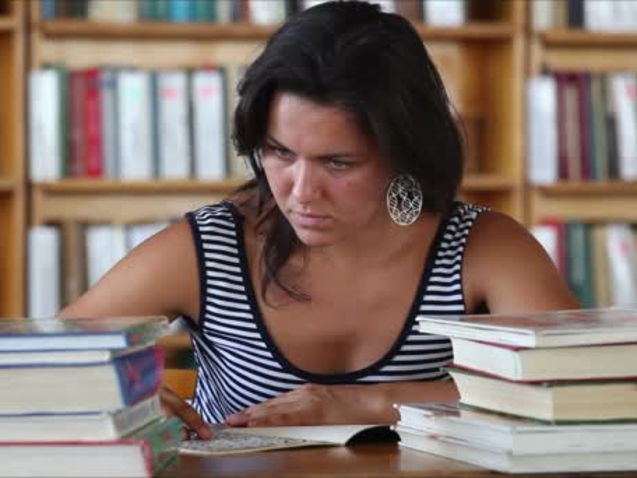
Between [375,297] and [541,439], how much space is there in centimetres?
133

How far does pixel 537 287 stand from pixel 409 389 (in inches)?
15.0

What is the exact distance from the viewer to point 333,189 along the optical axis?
3.05 meters

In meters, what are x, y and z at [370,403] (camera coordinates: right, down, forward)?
(0.06, 0.20, 2.95)

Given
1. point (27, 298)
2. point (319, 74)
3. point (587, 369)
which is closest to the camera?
point (587, 369)

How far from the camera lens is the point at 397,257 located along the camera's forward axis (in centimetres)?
353

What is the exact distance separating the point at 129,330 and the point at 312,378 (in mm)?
1337

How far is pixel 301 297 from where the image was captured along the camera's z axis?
3.47 m

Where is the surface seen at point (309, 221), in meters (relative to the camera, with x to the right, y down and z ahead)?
(-0.01, -0.02, 3.04)

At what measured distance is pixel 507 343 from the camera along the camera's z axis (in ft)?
7.15

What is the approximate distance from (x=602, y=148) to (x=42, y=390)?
15.5ft

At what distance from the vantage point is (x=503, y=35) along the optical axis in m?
6.55

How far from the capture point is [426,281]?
3487mm

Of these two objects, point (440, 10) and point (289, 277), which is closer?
point (289, 277)

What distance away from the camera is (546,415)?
215 centimetres

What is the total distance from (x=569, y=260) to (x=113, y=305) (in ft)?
11.1

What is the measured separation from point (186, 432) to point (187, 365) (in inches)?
153

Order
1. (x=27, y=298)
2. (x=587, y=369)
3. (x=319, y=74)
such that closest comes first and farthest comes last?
(x=587, y=369), (x=319, y=74), (x=27, y=298)

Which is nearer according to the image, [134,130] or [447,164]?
[447,164]

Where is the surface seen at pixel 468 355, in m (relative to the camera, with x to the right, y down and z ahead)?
(0.14, 0.11, 2.33)

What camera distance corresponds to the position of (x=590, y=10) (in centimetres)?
655

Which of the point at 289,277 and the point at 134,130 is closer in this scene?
the point at 289,277

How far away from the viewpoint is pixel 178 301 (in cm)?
349
